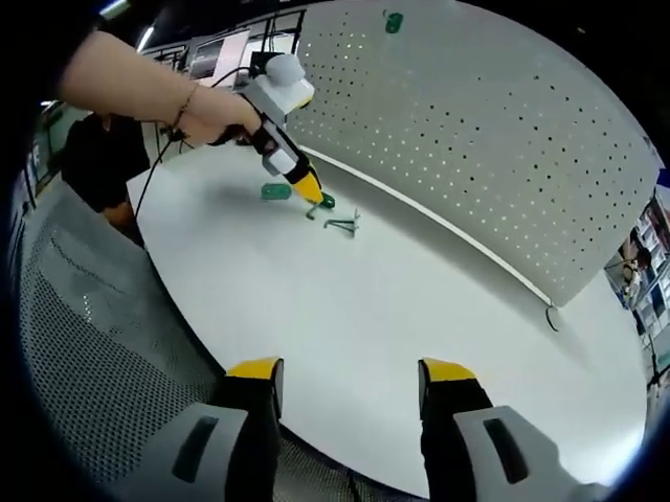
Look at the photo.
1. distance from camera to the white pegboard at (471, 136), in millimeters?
253
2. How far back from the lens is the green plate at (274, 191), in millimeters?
305
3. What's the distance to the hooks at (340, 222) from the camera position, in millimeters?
303
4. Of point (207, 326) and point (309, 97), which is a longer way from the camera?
point (309, 97)
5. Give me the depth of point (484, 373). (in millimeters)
186
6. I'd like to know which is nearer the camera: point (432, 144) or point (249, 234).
point (249, 234)
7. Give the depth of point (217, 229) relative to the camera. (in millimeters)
252
